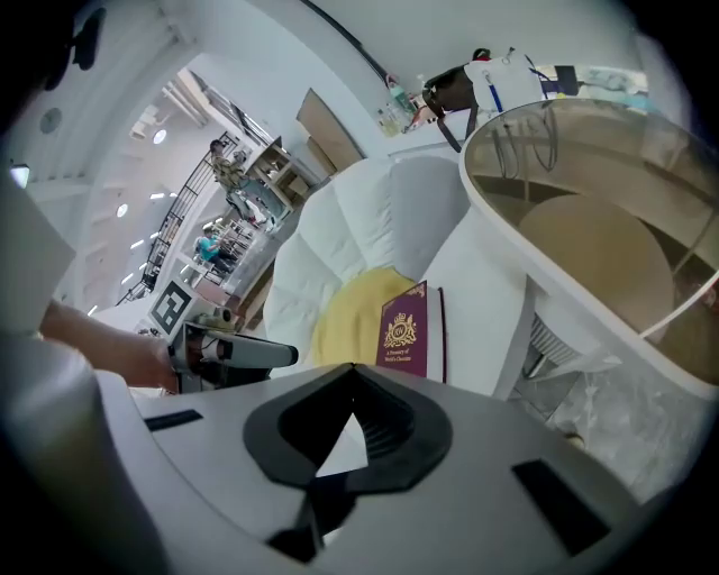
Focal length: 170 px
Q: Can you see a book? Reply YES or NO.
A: YES
